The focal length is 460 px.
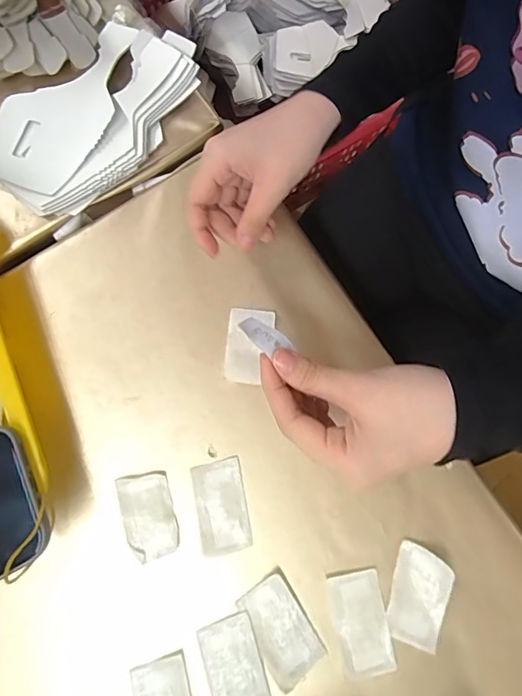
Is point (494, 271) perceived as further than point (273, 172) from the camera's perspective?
Yes

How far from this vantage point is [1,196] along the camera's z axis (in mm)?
356

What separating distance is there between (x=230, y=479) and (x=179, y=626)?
0.292 ft

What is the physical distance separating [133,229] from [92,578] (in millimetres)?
241

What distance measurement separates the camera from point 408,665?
0.37 metres

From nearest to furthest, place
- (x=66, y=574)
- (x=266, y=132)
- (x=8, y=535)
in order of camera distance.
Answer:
1. (x=266, y=132)
2. (x=8, y=535)
3. (x=66, y=574)

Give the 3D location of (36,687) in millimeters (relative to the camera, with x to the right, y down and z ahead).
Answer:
(-140, 194, 359)

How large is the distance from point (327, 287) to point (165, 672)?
269 millimetres

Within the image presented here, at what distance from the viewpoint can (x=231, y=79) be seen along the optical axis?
2.269 feet

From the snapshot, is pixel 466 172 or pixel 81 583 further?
pixel 81 583

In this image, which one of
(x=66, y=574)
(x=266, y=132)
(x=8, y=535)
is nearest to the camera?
(x=266, y=132)

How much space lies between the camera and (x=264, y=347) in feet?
0.97

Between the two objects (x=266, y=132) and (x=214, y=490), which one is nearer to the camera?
(x=266, y=132)

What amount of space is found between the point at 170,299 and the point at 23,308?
0.385ft

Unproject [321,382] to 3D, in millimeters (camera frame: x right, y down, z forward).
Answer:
(34, 12, 283)

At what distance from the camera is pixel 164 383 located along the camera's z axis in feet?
1.21

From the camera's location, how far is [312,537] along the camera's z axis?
37.1cm

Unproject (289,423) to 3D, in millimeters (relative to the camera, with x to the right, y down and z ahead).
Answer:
(15, 34, 283)

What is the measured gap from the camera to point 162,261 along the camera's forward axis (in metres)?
0.37

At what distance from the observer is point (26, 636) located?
0.36m

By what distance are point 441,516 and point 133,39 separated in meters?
0.46

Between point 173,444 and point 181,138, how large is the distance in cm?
24.5

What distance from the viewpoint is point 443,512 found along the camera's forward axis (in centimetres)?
37.7
